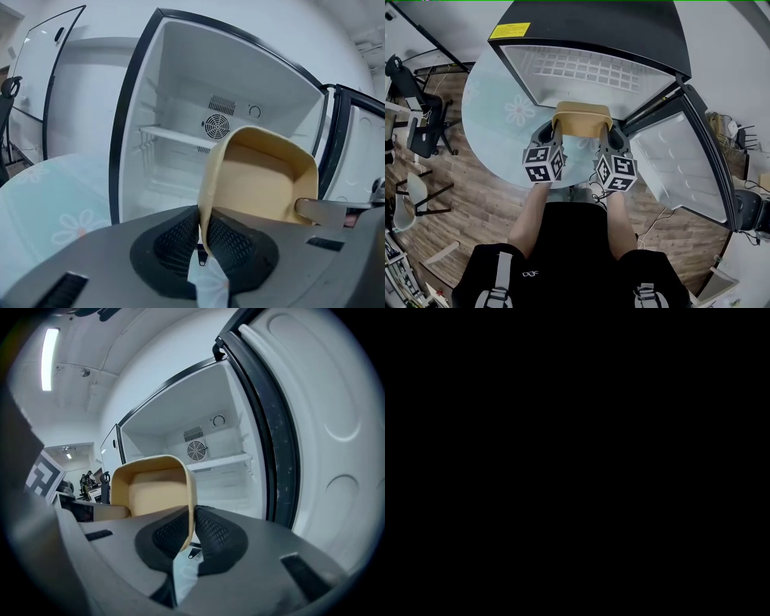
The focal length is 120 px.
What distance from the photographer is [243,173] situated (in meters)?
0.13

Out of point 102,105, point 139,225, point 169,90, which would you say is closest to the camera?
point 139,225

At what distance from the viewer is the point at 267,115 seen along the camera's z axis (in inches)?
14.06

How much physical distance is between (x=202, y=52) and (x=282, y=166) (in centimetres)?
25.8

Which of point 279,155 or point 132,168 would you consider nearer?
point 279,155

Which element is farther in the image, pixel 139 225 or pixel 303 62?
pixel 303 62

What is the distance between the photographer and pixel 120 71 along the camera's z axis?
26.18 inches

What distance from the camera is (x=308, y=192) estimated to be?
12.6cm

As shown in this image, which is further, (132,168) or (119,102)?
(132,168)

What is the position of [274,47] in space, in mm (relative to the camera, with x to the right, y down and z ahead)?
(141, -188, 133)

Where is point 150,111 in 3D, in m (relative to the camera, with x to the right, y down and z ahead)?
(-0.088, -0.087, 0.230)

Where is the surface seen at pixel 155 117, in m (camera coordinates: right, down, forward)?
(-0.090, -0.088, 0.272)

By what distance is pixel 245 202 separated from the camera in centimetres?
13.3

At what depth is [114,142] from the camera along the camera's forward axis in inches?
6.74

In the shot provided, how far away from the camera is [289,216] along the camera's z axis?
0.452 ft

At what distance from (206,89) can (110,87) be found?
77.7cm

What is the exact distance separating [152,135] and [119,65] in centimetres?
80.6

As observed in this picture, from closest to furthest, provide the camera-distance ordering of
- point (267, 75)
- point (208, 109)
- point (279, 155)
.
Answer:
point (279, 155) < point (267, 75) < point (208, 109)

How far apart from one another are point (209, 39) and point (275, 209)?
292mm

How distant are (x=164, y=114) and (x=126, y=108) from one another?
7.65 inches

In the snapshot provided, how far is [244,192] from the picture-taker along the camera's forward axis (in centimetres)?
13.4

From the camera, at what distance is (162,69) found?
0.669 feet

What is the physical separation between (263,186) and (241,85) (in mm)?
285
